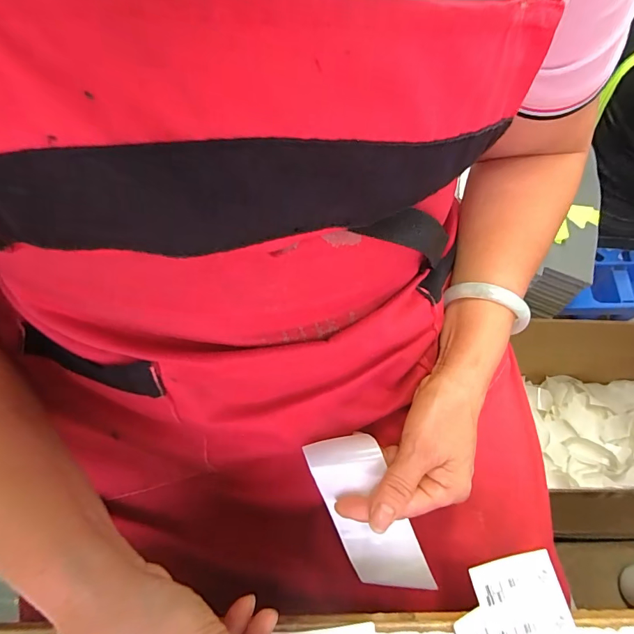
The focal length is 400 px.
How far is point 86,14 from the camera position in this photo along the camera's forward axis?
0.134 m

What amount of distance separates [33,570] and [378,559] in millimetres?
207

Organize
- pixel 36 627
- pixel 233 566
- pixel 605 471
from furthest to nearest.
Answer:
pixel 605 471 → pixel 233 566 → pixel 36 627

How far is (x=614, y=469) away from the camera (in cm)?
83.9

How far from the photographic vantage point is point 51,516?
205mm

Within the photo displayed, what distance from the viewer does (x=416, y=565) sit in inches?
10.77

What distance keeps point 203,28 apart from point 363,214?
0.327 feet

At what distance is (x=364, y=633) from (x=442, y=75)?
300 mm

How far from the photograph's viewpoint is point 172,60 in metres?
0.147

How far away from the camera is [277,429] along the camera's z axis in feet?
0.919

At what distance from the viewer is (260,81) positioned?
15.7 cm

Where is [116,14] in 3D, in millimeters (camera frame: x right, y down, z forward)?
(-59, -91, 136)

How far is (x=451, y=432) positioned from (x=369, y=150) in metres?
0.177

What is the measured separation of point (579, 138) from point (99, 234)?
338 millimetres

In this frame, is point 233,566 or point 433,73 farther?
point 233,566

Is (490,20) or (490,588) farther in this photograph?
(490,588)

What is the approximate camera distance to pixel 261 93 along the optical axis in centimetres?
16.0

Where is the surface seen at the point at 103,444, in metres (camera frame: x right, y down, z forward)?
(-0.153, 0.096, 0.299)

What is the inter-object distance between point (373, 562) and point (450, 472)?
9.7cm

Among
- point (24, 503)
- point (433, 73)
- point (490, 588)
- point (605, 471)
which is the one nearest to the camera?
point (433, 73)

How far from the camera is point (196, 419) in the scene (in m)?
0.264

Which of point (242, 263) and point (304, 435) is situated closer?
point (242, 263)

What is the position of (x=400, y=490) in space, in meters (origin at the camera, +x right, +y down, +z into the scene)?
(0.056, 0.113, 0.244)
